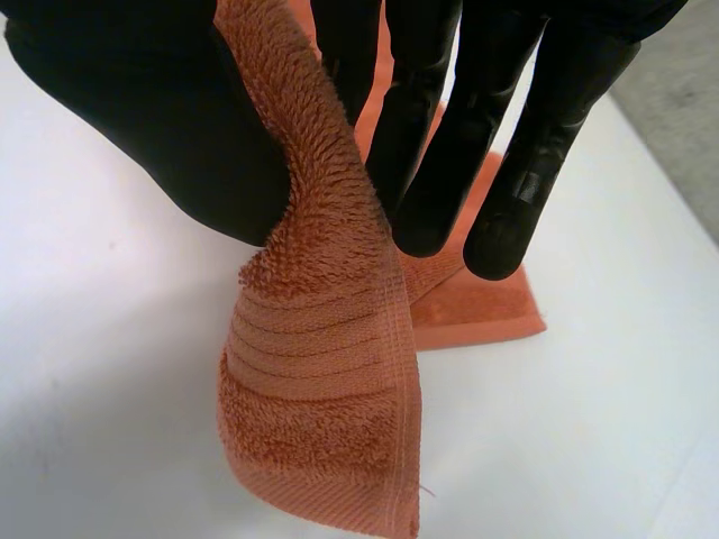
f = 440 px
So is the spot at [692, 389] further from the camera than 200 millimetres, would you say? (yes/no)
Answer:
Yes
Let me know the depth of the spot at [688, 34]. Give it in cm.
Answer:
Approx. 58.7 centimetres
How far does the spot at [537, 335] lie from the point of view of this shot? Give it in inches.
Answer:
Approx. 16.3 inches
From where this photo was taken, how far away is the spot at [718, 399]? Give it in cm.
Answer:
Approx. 48.7 centimetres
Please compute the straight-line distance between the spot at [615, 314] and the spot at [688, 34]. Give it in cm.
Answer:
Approx. 41.3 centimetres
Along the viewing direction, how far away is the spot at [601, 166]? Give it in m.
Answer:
Approx. 0.604 metres
